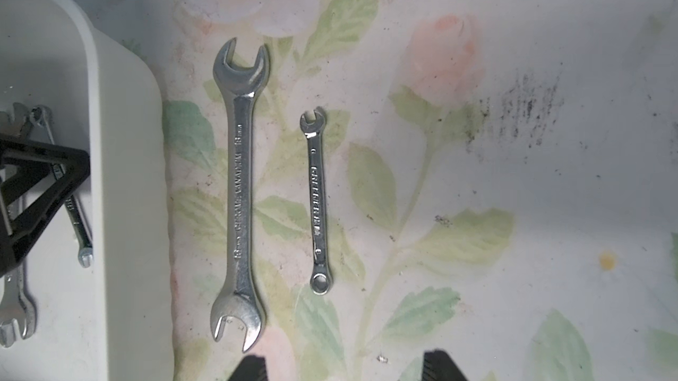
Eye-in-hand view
Operator: How far away along the pointing direction is the little wrench at (317, 197) from the gripper fingertips?
[A] 0.055 meters [B] 0.246 meters [C] 0.026 meters [D] 0.117 meters
Robot: D
Operator: How far should you strafe to line up with the large wrench at (240, 192)?
[A] right by 0.058 meters [B] left by 0.058 meters
Robot: B
Operator: Relative to my gripper, is the little wrench at (317, 197) on the left or the right?
[A] left [B] right
Robot: A
Operator: How far in front of the tool tip does the large wrench at (240, 192) sit along the approach axis, ignoring sideways offset?
[A] 0.067 meters [B] 0.433 meters [C] 0.232 meters [D] 0.125 meters
Robot: D
